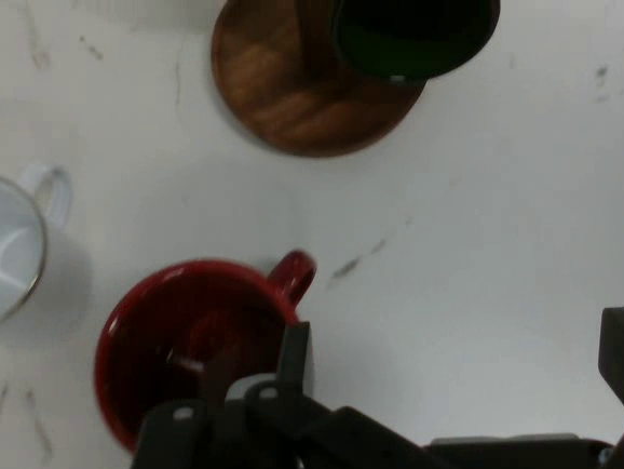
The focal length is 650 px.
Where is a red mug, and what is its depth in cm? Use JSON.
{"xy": [198, 329], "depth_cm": 39.3}
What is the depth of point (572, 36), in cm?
45.5
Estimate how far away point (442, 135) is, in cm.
43.3
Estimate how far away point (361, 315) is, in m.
0.400
